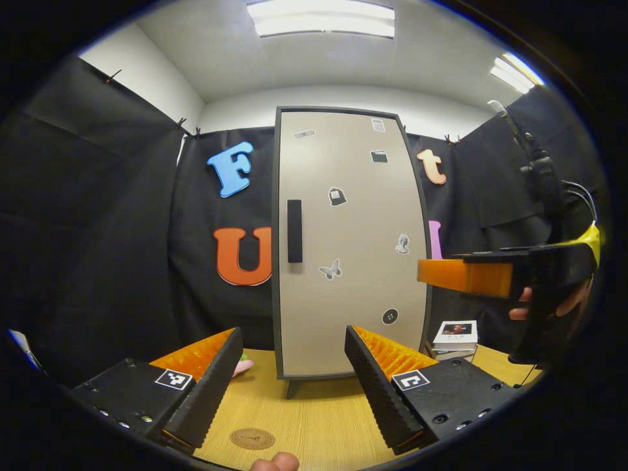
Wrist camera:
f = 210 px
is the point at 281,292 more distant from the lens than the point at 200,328 no
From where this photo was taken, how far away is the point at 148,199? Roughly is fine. About 72 cm.
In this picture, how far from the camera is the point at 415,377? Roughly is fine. The depth is 7 cm.
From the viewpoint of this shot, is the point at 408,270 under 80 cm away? yes
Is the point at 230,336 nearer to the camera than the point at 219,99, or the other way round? The point at 230,336.
